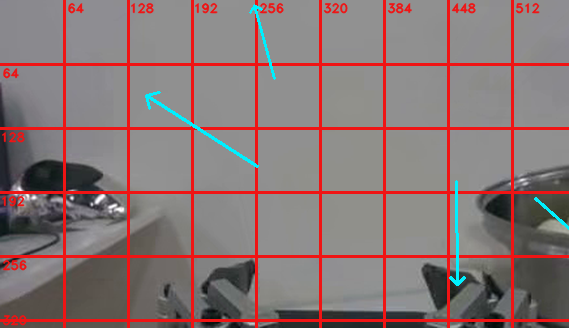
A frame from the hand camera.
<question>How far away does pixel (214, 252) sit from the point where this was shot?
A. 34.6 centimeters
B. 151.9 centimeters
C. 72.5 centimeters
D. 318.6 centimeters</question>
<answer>C</answer>
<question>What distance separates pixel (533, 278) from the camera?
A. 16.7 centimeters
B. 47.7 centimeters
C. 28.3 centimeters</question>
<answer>C</answer>
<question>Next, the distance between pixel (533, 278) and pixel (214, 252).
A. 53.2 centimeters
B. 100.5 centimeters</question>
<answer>A</answer>
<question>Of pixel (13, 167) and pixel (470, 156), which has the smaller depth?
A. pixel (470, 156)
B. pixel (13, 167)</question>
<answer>A</answer>
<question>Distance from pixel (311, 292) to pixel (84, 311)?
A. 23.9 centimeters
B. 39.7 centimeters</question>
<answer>B</answer>
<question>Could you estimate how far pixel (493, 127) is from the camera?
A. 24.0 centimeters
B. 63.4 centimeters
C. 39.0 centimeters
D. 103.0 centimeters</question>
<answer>B</answer>
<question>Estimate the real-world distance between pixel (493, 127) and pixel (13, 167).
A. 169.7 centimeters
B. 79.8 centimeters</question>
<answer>B</answer>
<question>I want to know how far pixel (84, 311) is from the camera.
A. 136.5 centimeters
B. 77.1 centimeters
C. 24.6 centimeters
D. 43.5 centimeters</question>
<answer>B</answer>
